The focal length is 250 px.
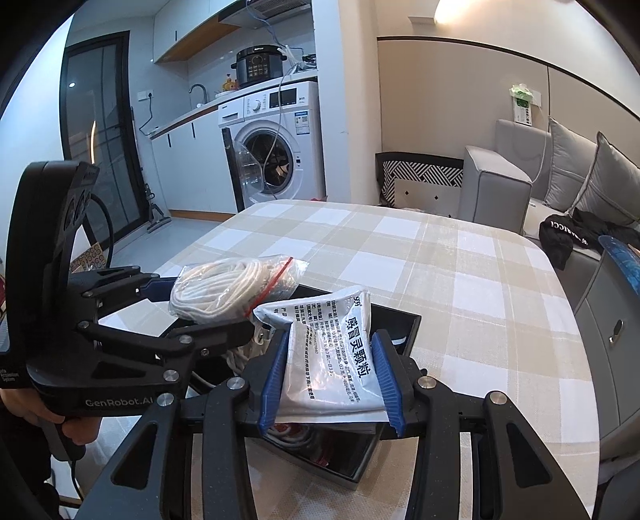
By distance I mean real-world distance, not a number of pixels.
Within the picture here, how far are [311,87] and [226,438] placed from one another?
1149 mm

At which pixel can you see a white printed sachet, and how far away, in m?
(340, 360), 0.114 m

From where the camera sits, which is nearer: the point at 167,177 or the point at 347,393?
the point at 347,393

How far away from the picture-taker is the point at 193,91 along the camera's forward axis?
155.3 centimetres

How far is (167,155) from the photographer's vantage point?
154.0 centimetres

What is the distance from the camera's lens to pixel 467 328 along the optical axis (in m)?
0.239

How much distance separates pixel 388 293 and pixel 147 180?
2.419 m

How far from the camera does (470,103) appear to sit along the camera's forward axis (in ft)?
3.089

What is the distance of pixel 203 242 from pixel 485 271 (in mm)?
518

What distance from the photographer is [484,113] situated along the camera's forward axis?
936 millimetres

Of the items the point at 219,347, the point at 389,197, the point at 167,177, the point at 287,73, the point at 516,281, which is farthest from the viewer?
the point at 167,177

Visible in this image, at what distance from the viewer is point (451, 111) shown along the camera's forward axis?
1028 millimetres

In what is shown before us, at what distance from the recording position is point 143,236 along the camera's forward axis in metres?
1.744

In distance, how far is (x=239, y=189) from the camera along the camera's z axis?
0.880m

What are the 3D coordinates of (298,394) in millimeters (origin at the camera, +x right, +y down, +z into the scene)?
(-15, 52, 99)

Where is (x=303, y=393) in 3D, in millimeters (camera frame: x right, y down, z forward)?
(-13, 52, 100)

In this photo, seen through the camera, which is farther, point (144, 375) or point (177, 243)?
point (177, 243)

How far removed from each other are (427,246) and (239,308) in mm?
326
